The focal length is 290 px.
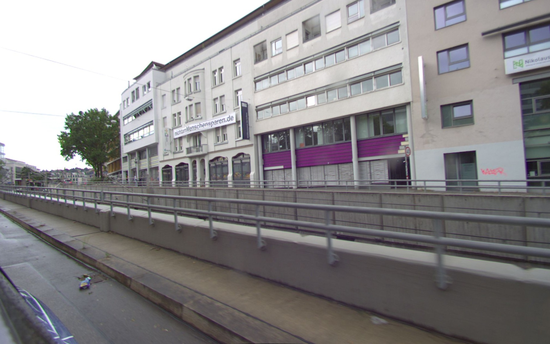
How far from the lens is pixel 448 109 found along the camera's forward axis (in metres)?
19.4

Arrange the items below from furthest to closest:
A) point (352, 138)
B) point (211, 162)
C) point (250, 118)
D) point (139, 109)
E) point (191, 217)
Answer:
point (139, 109) > point (211, 162) > point (250, 118) > point (352, 138) > point (191, 217)

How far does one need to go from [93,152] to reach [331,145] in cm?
6197

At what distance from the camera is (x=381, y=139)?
22732mm

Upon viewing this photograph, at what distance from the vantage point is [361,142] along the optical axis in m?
23.8

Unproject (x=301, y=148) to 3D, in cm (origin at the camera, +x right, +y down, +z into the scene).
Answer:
(302, -218, 2821)

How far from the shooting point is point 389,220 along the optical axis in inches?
407

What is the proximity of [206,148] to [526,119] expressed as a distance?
30147 mm

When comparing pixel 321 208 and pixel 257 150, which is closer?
pixel 321 208

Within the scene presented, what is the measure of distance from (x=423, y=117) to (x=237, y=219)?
13.8 meters

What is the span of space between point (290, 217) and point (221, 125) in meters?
22.7

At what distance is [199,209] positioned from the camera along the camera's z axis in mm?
18252

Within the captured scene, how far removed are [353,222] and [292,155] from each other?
1700cm

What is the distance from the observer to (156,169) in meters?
48.6

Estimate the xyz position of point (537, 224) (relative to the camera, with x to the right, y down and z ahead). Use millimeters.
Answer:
(7248, 1411, 7763)

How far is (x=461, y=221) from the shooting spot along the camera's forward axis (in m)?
8.91

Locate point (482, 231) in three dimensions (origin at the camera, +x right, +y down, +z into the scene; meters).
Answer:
(6.36, 1.77, 8.59)

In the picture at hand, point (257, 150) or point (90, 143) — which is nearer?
point (257, 150)

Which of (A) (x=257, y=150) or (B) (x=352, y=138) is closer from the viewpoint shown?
(B) (x=352, y=138)

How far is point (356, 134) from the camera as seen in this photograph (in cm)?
2403

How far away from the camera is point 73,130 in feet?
208

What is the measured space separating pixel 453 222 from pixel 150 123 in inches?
1771

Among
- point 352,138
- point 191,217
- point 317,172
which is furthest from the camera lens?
point 317,172
